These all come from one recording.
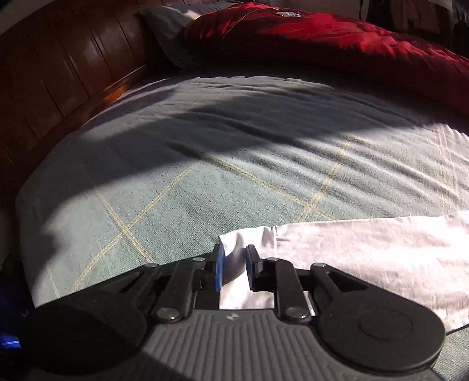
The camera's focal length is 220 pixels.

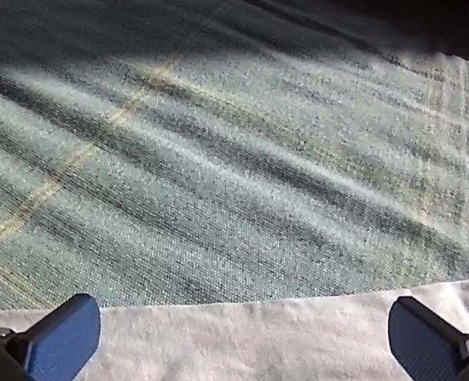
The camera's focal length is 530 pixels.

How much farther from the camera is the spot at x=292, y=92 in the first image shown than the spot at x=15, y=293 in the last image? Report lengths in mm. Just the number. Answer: 214
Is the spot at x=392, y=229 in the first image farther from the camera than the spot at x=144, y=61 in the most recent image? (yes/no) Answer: no
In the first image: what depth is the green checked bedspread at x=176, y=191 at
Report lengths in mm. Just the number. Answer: 266
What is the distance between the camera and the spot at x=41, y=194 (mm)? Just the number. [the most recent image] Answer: 219
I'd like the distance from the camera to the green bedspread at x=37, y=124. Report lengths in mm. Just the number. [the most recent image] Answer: 249
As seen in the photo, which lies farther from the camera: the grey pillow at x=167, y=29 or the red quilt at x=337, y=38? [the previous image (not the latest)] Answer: grey pillow
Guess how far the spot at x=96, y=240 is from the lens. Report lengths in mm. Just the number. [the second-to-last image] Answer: 239
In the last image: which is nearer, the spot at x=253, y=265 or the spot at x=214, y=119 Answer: spot at x=253, y=265
